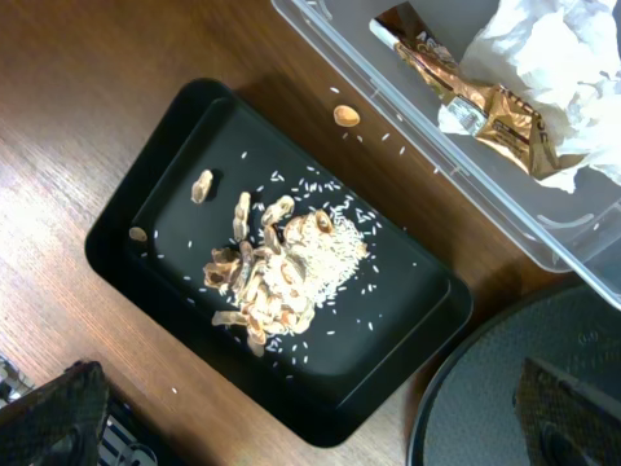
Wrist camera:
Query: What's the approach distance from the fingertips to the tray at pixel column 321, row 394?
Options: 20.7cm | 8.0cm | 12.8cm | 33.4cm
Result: 20.7cm
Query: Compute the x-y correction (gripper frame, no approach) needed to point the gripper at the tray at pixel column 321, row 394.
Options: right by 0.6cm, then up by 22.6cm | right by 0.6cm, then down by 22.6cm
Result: right by 0.6cm, then down by 22.6cm
